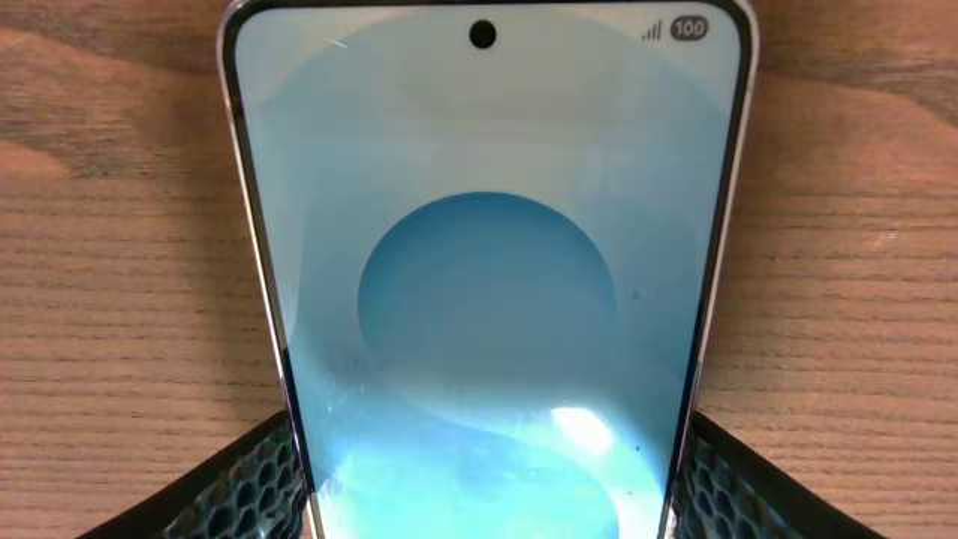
With respect to the gripper tips, the lateral displacement of the phone near (x=490, y=142) is 2 mm to the right.
In the wrist camera image, the vertical offset of the phone near (x=490, y=142) from the gripper's pointing line is 59 mm up.
